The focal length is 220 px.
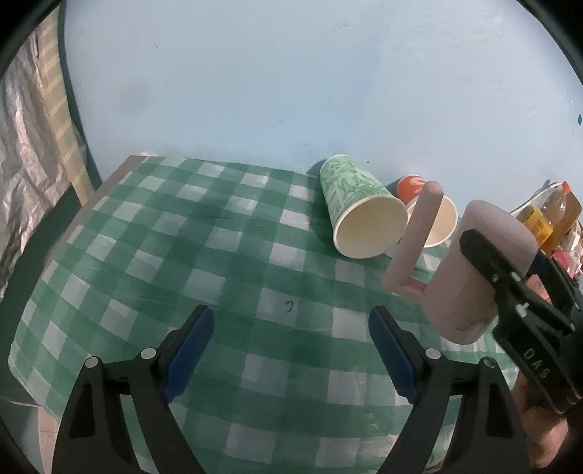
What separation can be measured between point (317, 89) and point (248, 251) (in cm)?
22.6

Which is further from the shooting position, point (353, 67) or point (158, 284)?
point (353, 67)

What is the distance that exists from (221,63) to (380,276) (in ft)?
1.108

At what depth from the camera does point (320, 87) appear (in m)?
0.240

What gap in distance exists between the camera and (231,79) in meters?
0.232

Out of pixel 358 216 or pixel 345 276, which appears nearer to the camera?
pixel 345 276

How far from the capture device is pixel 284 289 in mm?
206

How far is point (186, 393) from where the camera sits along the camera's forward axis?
0.128 metres

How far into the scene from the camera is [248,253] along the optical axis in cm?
22.4

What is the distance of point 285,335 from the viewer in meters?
0.177

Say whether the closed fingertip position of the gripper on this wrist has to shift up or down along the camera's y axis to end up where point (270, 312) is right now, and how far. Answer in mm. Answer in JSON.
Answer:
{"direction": "down", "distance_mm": 24}

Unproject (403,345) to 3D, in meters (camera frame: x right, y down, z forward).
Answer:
(0.045, 0.040, 0.075)

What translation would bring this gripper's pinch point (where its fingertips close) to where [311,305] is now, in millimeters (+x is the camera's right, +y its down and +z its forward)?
(20, 21, 70)

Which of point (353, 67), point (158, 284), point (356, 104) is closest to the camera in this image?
point (158, 284)

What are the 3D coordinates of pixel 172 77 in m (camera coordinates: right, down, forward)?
(-0.169, -0.240, 0.219)

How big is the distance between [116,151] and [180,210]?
0.250m

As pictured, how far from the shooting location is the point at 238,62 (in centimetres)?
21.4

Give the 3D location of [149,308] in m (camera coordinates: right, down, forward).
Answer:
(-0.124, 0.055, 0.163)

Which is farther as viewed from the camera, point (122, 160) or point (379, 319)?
point (122, 160)

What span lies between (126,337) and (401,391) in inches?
7.77

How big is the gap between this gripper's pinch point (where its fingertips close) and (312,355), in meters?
0.071

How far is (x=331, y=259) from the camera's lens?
241 millimetres

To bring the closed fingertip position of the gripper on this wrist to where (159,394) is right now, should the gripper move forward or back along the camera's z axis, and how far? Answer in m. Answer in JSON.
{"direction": "back", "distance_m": 0.082}

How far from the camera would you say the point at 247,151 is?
0.320 metres

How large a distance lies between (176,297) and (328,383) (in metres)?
0.149

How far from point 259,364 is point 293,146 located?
288 millimetres

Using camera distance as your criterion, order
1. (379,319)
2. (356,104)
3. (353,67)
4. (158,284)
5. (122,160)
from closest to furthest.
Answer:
1. (379,319)
2. (158,284)
3. (353,67)
4. (356,104)
5. (122,160)
